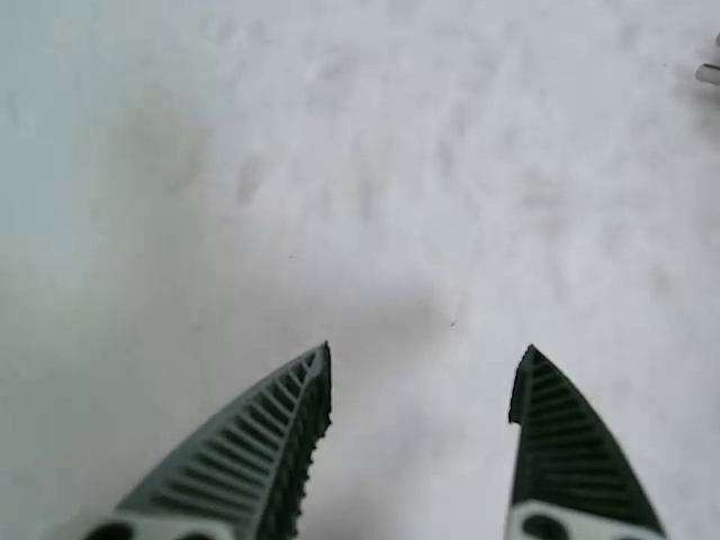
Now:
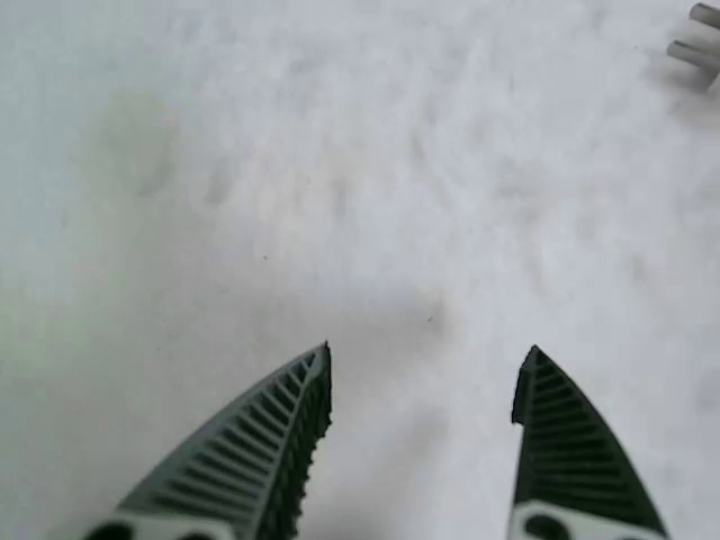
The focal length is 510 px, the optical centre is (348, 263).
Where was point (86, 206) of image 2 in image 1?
[115, 199]
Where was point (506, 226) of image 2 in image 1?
[530, 235]
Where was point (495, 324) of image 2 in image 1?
[516, 331]
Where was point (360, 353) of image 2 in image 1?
[381, 354]
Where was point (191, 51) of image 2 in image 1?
[226, 51]
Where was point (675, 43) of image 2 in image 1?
[705, 66]
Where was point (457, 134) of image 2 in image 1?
[485, 143]
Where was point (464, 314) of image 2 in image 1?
[485, 320]
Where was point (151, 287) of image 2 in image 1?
[177, 281]
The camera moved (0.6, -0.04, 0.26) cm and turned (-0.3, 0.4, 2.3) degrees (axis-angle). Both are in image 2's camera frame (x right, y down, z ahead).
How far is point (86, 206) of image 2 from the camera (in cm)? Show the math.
In image 1: (115, 199)
Lens distortion: small
With the camera's turn undone = (115, 199) rotated by (0.3, -0.4, -2.3) degrees = (108, 206)
Parallax in x = 108 - 86 = 22 px
Pixels from centre = 108 - 348 = -240 px
Depth = (focal length * move right - pixels from centre * move ahead) / parallax = (510 * 0.6 - (-240) * 0.26) / 22 = (306 - (-62.4)) / 22 = 368.4 / 22 = 16.7 cm
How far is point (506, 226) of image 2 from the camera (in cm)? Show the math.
In image 1: (530, 235)
Lens distortion: small
With the camera's turn undone = (530, 235) rotated by (0.3, -0.4, -2.3) degrees = (525, 225)
Parallax in x = 525 - 506 = 19 px
Pixels from centre = 525 - 348 = 177 px
Depth = (focal length * move right - pixels from centre * move ahead) / parallax = (510 * 0.6 - 177 * 0.26) / 19 = (306 - 46.02) / 19 = 259.98 / 19 = 13.7 cm
